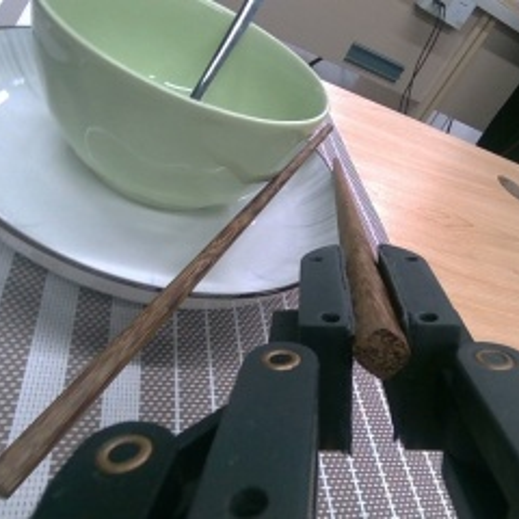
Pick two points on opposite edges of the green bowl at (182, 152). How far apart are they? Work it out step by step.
True span ~ 11.1 cm
Opposite edges: (48, 104), (327, 104)
Apparent span = 327 - 48 = 279 px
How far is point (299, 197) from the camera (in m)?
0.252
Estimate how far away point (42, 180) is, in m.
0.186
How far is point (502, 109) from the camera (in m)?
1.530
